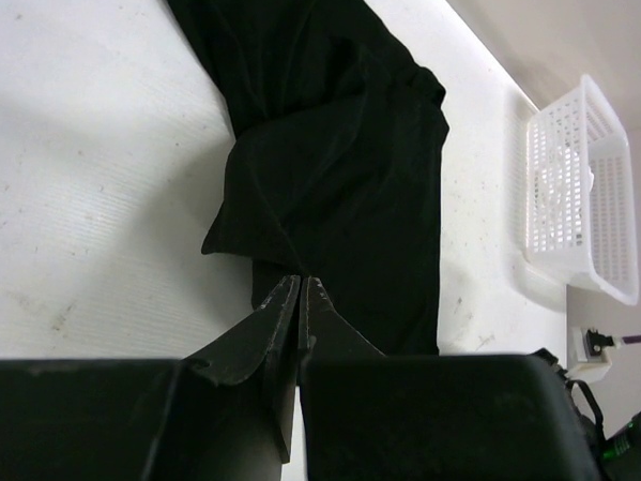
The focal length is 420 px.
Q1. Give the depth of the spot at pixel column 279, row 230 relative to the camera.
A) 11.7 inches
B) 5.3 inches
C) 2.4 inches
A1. A)

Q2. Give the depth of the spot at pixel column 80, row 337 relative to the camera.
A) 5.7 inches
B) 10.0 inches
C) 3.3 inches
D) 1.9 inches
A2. B)

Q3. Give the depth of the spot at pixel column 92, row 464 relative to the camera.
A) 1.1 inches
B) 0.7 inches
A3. A)

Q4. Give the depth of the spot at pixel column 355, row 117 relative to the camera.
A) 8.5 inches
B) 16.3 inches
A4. B)

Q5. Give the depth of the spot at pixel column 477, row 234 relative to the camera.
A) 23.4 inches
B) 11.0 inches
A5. A)

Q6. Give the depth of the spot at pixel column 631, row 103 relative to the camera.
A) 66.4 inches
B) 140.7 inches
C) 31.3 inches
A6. C)

